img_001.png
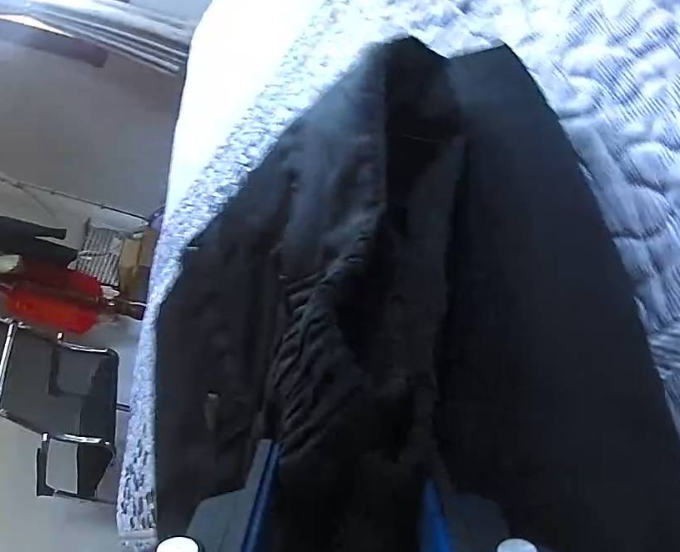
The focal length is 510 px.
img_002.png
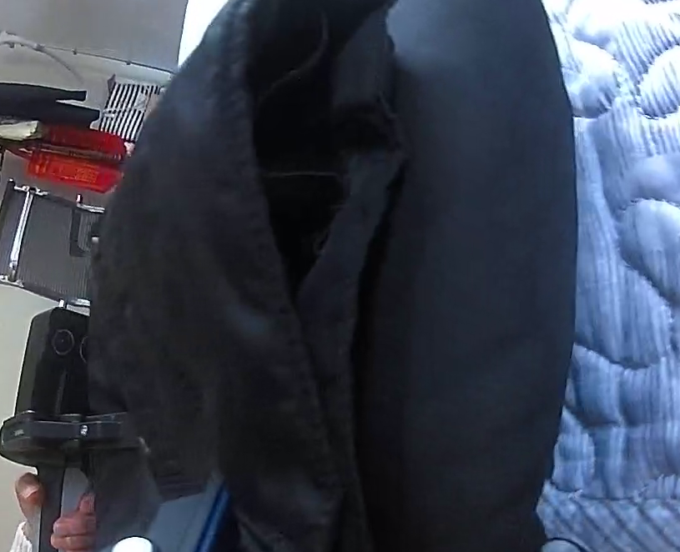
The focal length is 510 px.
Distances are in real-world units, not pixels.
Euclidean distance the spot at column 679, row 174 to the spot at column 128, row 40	302.3 cm.
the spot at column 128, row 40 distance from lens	250.5 cm.
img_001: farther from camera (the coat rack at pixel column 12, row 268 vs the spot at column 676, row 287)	The coat rack at pixel column 12, row 268.
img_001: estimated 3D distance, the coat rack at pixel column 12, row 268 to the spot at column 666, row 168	243.6 cm.
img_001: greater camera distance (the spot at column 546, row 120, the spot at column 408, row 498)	The spot at column 546, row 120.
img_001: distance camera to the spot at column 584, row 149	20.0 cm.
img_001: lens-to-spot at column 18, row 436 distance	200.4 cm.
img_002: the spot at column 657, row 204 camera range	10.9 cm.
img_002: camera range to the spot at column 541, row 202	10.5 cm.
